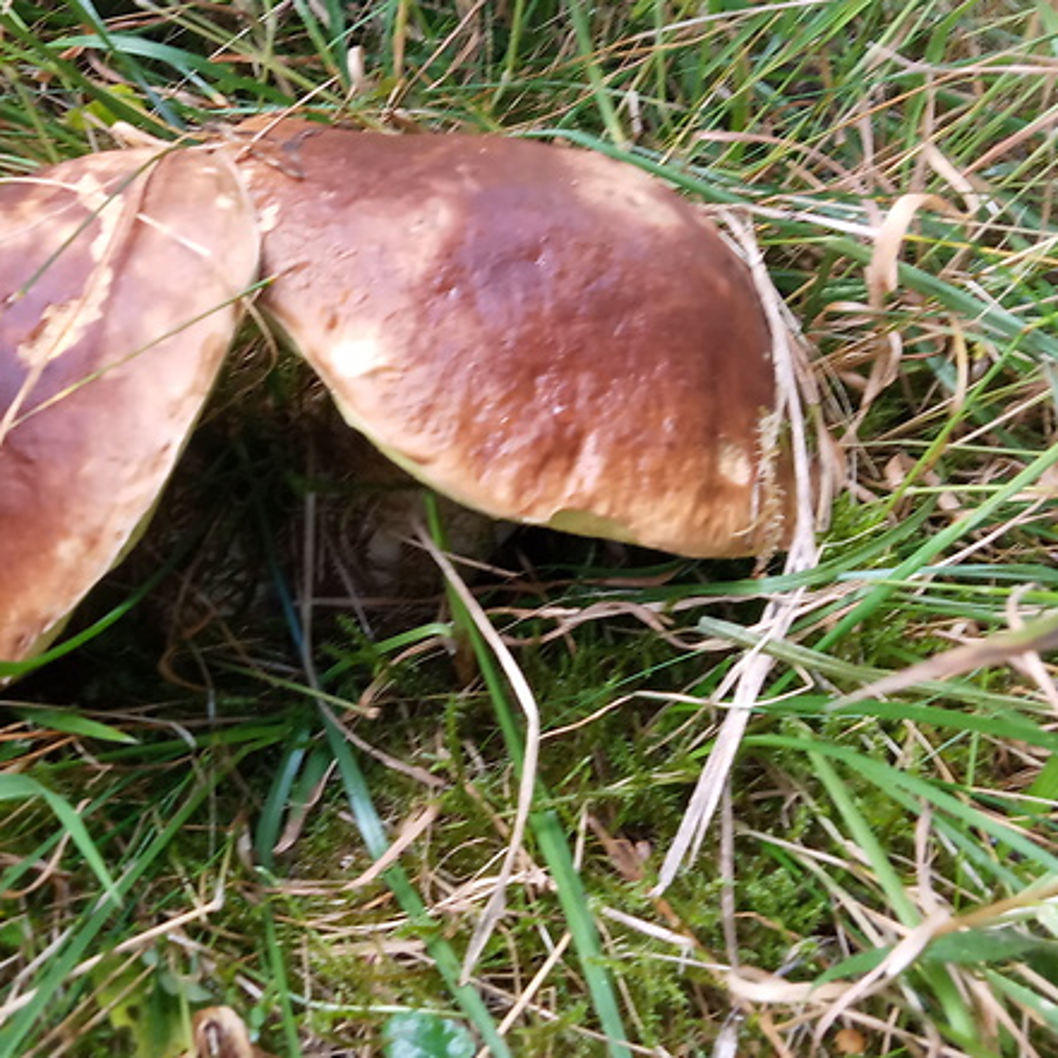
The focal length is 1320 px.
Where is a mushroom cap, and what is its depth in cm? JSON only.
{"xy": [529, 329], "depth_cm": 29.5}
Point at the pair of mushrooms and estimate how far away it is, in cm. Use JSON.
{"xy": [363, 284], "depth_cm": 29.3}
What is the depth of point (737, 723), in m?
0.319
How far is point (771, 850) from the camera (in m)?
0.319
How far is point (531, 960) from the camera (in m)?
0.306
